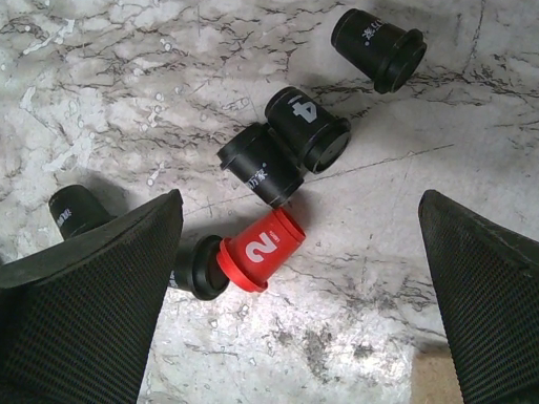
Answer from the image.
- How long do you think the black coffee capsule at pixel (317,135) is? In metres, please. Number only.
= 0.048
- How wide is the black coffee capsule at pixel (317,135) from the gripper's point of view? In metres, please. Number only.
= 0.027
